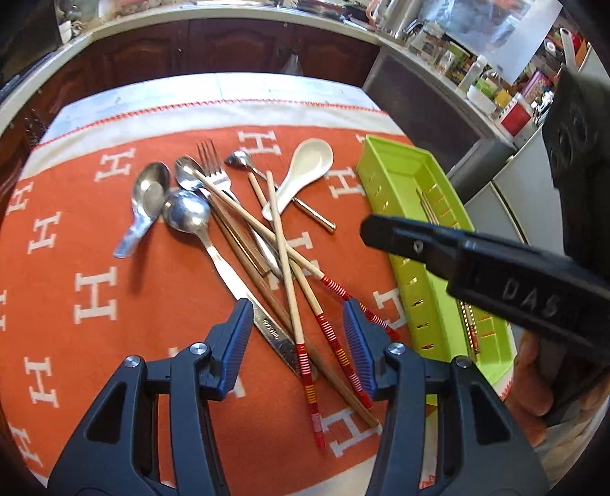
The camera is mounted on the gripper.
farther of the orange cloth near (x=114, y=267) and the green tray near (x=404, y=179): The green tray.
sensor-to-fork near (x=213, y=164) distance: 8.9 inches.
camera-to-white ceramic spoon near (x=301, y=168) distance: 9.7 inches.
more remote of pixel (x=260, y=291) and pixel (x=475, y=111): Pixel (x=475, y=111).
